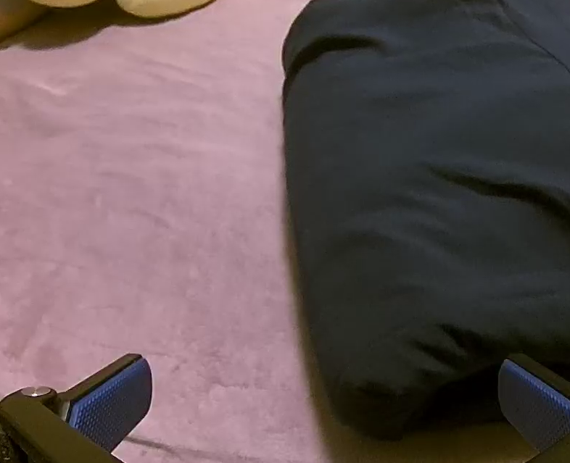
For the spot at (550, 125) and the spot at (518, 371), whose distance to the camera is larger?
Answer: the spot at (550, 125)
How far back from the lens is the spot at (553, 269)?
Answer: 211mm
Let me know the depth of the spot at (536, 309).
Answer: 199mm
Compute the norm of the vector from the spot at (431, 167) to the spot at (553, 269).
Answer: 77mm
